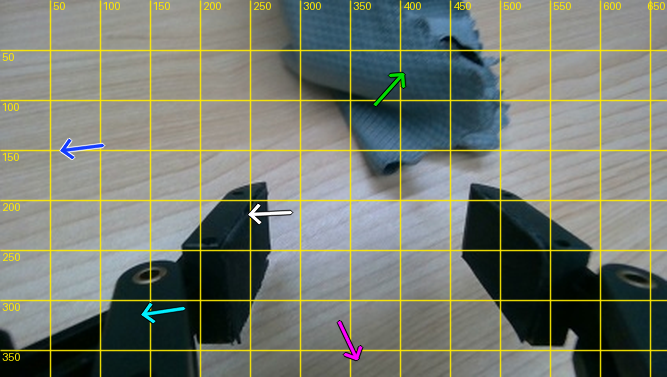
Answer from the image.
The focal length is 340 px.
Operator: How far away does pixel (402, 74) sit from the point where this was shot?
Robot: About 13.0 cm from the camera.
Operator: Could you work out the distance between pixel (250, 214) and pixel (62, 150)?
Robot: Around 10.5 cm.
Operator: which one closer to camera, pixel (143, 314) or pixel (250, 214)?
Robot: Pretty sure it's pixel (143, 314).
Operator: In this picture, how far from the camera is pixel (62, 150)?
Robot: That's 13.4 cm.
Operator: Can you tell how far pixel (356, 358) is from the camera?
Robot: About 10.1 cm.
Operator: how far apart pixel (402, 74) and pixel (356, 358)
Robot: Just about 10.0 cm.
